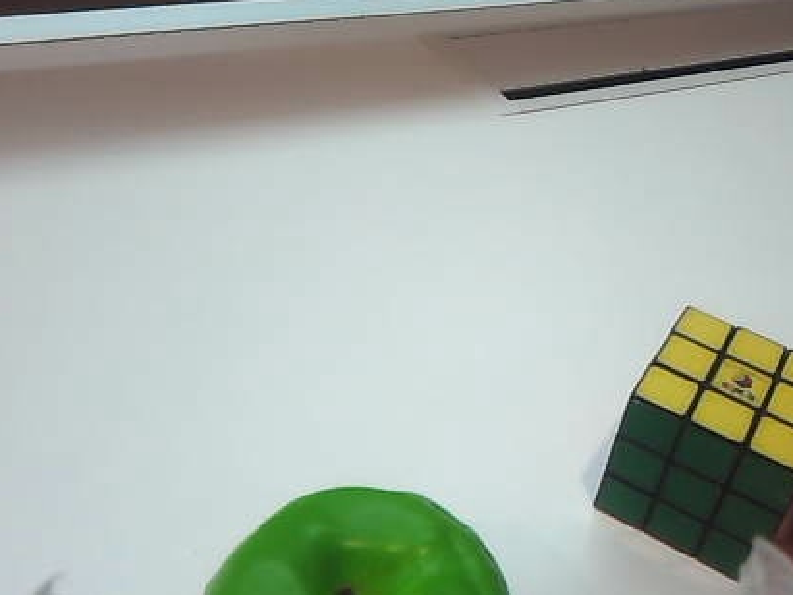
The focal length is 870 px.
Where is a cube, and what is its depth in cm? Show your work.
Position in the image: (726, 414)
Edges: (665, 542), (767, 338)
Size in pixels = sqrt((767 - 665)**2 + (542 - 338)**2) = 228 px
Real size ~ 7.8 cm
Depth = focal length * real size / size in pixels = 870 * 7.8 / 228 = 29.8 cm
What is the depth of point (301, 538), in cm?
20.6
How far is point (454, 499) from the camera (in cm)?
30.7
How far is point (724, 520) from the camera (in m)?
0.284
